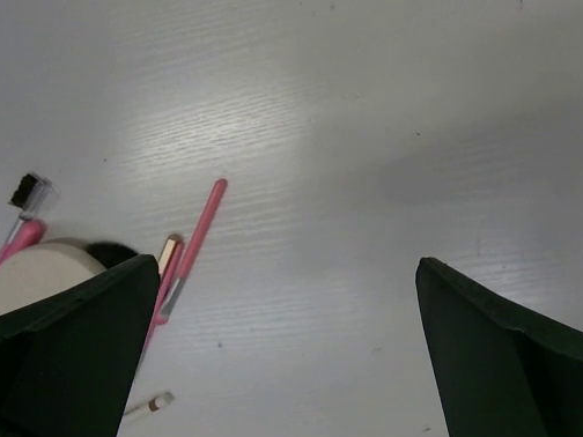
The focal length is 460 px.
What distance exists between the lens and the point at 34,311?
0.319 feet

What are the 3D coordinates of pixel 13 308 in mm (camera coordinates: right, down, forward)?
(-174, 56, 287)

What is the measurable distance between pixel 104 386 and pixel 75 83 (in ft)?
0.687

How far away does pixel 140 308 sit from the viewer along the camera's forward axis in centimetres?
13.8

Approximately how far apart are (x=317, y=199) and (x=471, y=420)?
170 millimetres

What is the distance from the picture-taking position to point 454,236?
251 mm

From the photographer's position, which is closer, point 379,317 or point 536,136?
point 536,136

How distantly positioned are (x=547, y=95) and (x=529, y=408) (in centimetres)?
20.1

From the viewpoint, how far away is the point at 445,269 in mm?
126

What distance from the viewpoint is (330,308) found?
0.274 metres

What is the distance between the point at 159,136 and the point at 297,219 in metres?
0.094

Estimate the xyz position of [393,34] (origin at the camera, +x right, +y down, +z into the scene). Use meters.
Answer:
(0.053, -0.095, 0.231)

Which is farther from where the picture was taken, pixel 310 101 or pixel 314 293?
pixel 314 293

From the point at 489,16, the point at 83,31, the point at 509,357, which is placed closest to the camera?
the point at 509,357

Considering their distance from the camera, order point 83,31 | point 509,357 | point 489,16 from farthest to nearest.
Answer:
1. point 83,31
2. point 489,16
3. point 509,357

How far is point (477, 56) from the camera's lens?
227 mm

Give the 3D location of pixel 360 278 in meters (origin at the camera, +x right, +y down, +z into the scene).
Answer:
(0.040, 0.035, 0.266)

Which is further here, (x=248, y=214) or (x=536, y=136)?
(x=248, y=214)

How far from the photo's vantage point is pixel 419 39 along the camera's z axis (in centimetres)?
23.0

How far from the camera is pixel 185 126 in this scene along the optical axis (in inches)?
10.28

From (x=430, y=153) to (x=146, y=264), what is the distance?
164 mm

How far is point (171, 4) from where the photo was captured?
0.805 ft

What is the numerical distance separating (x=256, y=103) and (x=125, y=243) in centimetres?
12.1
